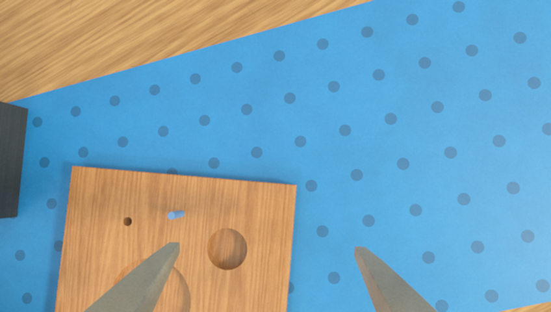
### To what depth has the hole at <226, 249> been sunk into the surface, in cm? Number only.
0.9

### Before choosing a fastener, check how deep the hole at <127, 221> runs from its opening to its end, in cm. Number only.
0.8

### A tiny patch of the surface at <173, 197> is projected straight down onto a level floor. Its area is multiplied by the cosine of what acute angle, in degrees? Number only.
0

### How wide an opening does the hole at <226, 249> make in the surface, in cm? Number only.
2.6

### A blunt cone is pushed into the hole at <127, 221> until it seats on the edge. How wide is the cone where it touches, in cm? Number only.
0.6

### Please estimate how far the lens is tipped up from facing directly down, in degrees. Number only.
8

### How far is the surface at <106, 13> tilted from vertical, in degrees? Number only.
90

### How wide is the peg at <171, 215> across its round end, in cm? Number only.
0.4

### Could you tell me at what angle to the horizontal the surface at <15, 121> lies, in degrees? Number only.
90

